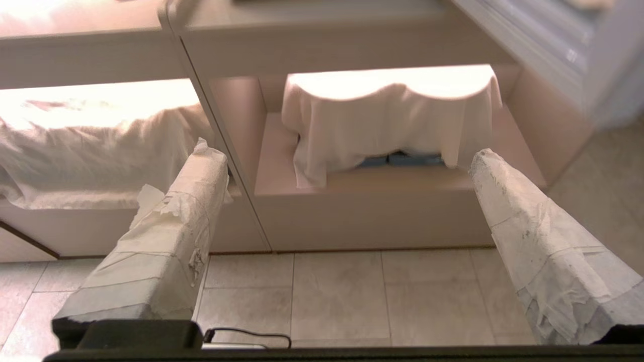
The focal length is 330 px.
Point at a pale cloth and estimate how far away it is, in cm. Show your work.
Pixel: (363, 113)
Edges: (293, 131), (490, 120)
Size in the image = √((490 − 293)² + (131 − 120)²) = 197 px
Actual size ≈ 53.0 cm
Distance from the camera = focal length × actual size ÷ size in the image = 330 × 53.0 ÷ 197 = 88.8 cm
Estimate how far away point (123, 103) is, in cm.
89.4
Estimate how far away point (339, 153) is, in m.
0.90
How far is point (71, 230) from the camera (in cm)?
107.6
